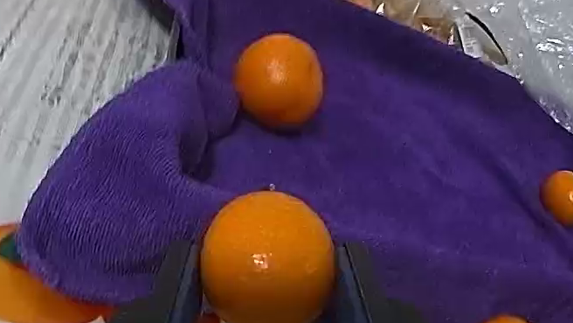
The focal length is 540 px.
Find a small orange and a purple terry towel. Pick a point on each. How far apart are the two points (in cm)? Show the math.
Small orange: pixel (267, 252), depth ~ 10.9 cm
Purple terry towel: pixel (423, 157), depth ~ 29.5 cm
Gap across the image ~ 8.8 cm
Depth gap = 29.5 - 10.9 = 18.6 cm
Total distance = sqrt(gap across the image**2 + depth gap**2) = sqrt(8.8**2 + 18.6**2) = 20.6 cm
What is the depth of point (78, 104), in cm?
21.6
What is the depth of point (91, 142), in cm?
16.3
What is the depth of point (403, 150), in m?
0.291
